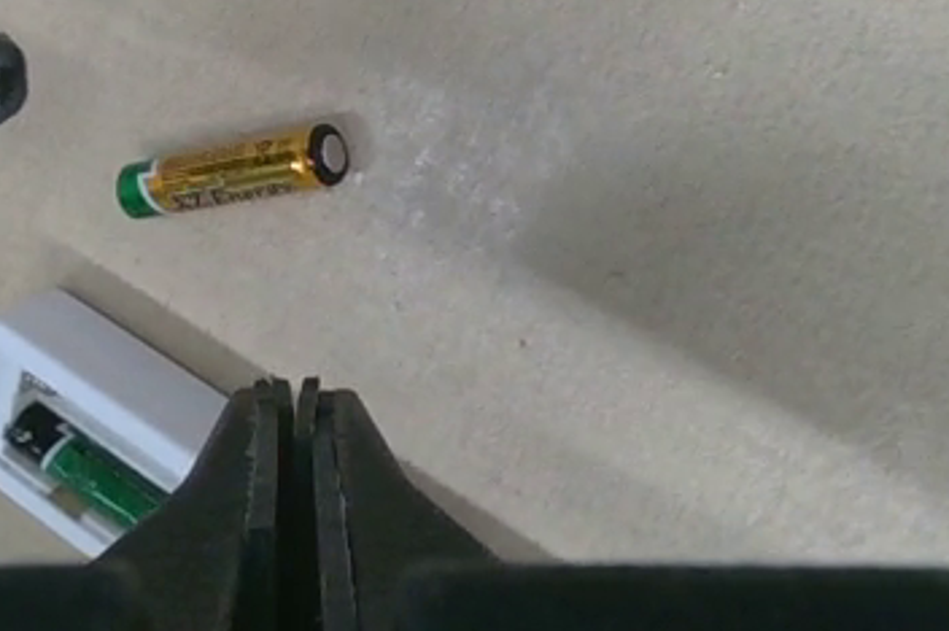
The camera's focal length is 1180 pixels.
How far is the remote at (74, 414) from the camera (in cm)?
22.4
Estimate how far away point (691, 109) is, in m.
0.162
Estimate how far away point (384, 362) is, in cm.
19.8
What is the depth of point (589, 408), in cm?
18.1
